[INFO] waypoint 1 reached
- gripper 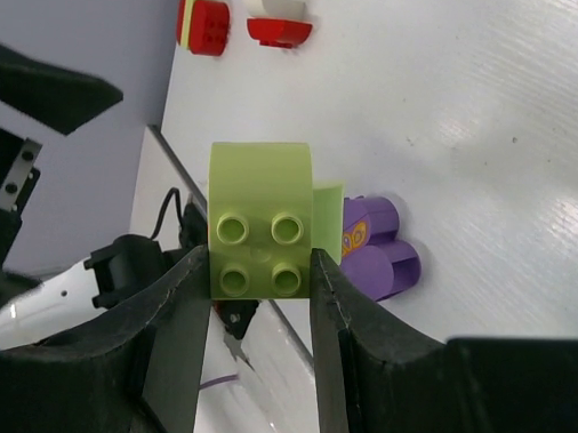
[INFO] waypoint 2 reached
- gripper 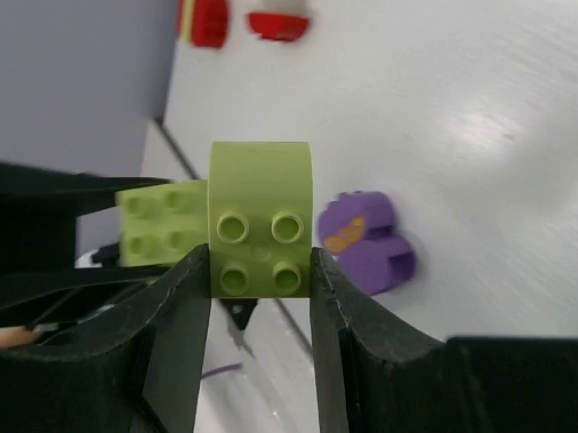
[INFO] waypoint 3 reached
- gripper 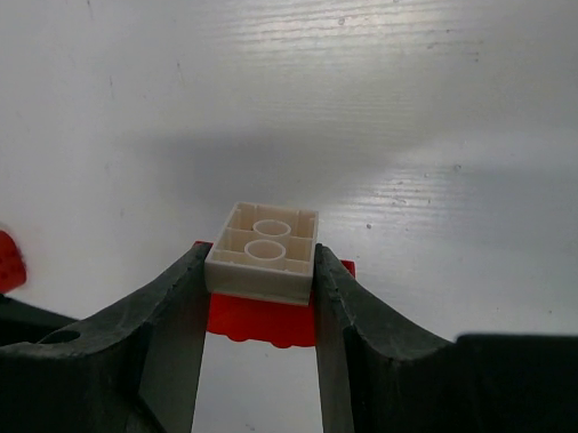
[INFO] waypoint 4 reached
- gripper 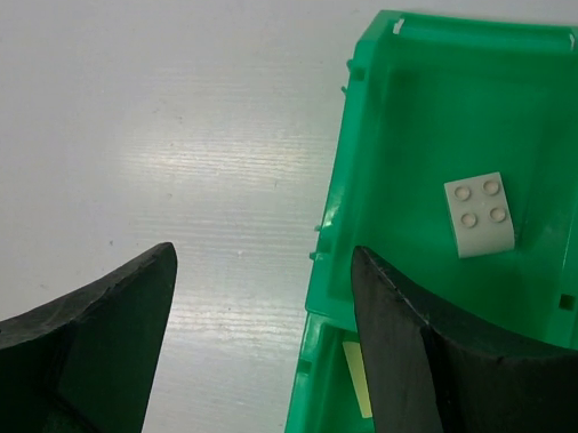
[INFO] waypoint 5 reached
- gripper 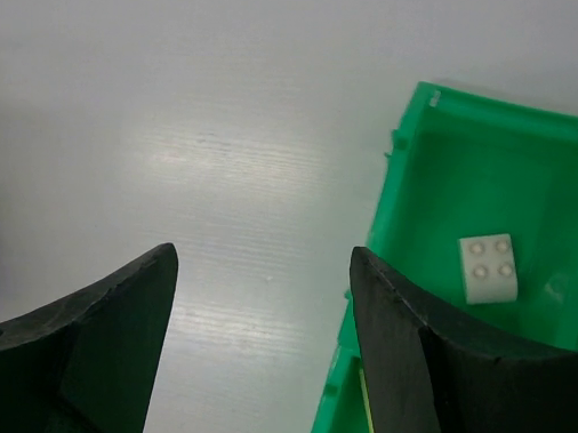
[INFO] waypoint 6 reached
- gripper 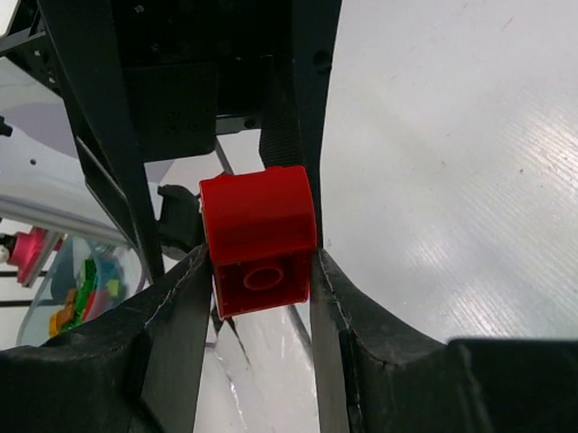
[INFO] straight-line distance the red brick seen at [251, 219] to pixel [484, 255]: 32.2 cm
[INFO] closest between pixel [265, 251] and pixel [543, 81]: Pixel [265, 251]
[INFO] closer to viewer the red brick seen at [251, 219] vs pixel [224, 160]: The red brick seen at [251, 219]
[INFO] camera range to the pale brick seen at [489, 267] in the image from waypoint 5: 30.1 cm
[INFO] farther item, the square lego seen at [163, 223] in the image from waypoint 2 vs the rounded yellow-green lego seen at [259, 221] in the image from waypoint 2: The square lego
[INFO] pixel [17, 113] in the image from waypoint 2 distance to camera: 64.1 cm
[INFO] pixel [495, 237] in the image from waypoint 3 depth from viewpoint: 24.6 cm
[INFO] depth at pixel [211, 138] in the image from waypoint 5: 36.8 cm
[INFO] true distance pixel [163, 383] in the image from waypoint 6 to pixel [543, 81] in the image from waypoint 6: 42.6 cm
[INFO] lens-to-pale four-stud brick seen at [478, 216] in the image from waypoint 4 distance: 26.0 cm
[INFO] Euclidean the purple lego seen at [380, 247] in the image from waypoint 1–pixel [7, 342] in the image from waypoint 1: 39.1 cm
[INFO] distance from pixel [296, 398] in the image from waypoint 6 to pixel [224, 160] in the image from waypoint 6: 41.7 cm
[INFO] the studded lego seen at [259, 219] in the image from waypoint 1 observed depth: 13.5 cm
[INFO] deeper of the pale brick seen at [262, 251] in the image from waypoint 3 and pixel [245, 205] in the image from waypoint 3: Pixel [245, 205] in the image from waypoint 3
